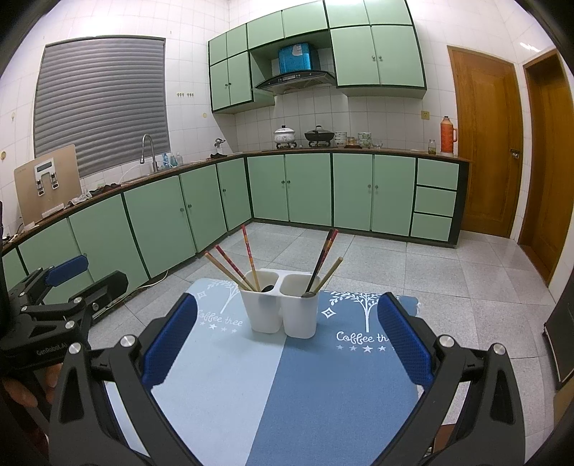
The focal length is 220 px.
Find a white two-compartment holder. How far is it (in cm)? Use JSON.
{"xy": [283, 304], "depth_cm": 38.9}
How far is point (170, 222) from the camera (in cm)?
153.5
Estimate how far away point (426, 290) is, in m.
1.193
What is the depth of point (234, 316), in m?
0.493
